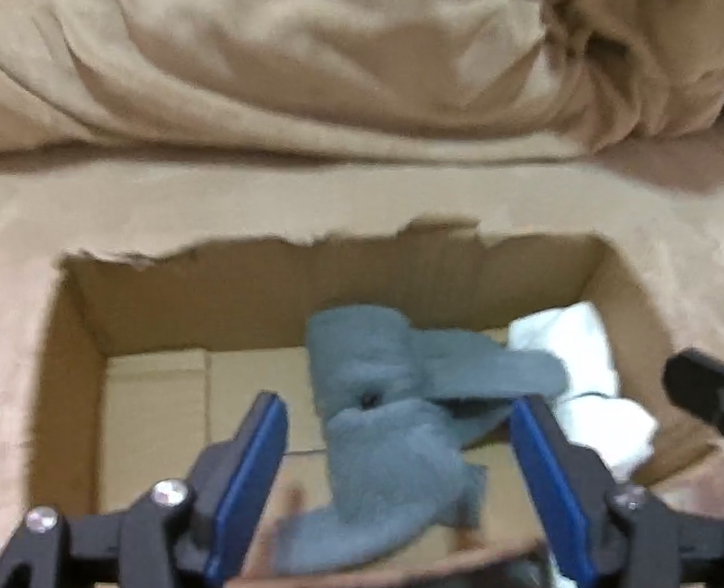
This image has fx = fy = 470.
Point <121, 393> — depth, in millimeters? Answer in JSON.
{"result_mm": 193}

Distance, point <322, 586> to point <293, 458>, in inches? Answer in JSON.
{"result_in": 3.4}

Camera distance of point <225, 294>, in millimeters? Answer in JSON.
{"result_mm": 190}

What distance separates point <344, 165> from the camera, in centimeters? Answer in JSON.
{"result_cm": 32.8}

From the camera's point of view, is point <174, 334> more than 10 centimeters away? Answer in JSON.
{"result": true}

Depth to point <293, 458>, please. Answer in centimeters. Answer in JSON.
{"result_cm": 19.1}

